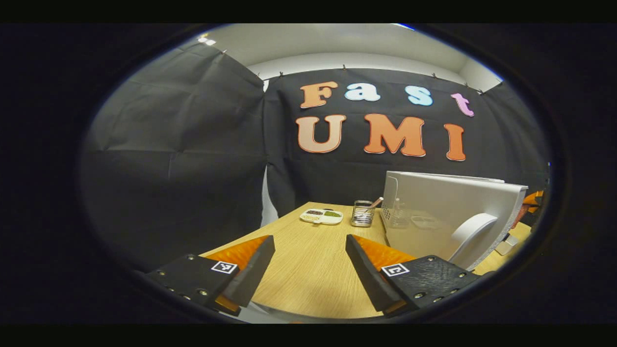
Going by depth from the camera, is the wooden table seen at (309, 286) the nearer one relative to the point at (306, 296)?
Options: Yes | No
No
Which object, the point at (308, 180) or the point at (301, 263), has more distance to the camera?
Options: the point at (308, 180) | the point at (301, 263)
the point at (308, 180)
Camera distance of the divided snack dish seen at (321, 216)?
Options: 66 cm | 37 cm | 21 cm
66 cm
